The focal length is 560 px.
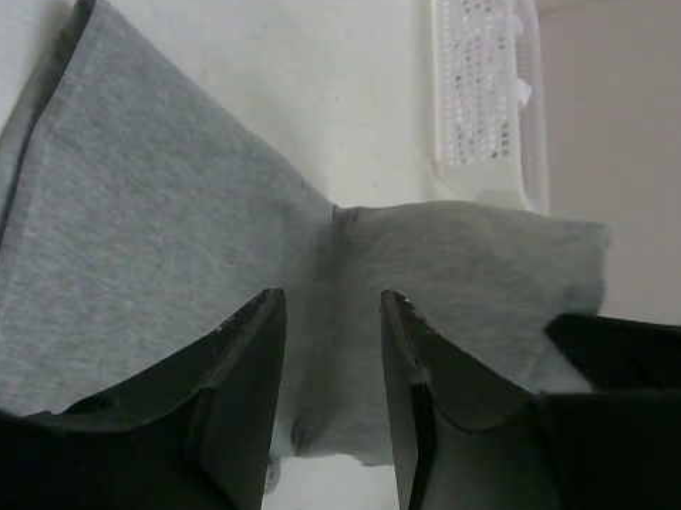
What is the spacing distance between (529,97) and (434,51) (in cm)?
19.8

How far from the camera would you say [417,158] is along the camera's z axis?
0.620 meters

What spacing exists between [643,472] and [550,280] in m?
0.243

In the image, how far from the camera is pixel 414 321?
4.54 inches

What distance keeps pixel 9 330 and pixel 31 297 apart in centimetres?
1.5

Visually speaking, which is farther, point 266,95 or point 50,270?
point 266,95

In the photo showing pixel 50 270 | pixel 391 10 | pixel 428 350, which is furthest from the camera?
pixel 391 10

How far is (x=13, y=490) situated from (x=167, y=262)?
253 millimetres

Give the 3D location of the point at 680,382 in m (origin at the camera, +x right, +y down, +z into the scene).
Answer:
(0.152, 0.057, 0.245)

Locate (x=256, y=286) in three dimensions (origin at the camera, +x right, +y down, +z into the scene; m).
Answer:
(-0.052, 0.019, 0.349)

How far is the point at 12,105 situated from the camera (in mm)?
217

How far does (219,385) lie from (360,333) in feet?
0.793

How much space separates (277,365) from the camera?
145 millimetres

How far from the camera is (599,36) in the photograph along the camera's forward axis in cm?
80.8

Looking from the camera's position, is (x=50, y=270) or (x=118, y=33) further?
(x=118, y=33)

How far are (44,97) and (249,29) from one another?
16.5 centimetres

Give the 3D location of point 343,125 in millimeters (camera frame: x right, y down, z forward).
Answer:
(3, -109, 465)

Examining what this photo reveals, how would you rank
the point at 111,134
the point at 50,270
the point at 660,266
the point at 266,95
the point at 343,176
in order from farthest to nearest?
the point at 660,266, the point at 343,176, the point at 266,95, the point at 111,134, the point at 50,270

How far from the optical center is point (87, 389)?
241 mm

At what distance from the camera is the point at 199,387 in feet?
0.273

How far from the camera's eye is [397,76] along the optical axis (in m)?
0.580

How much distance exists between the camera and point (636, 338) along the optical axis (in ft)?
0.814
